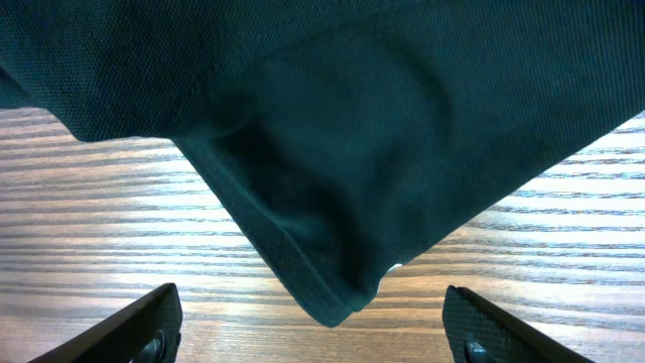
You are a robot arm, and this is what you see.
how far from the black garment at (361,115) are the gripper tips right now
=> 6.4 centimeters
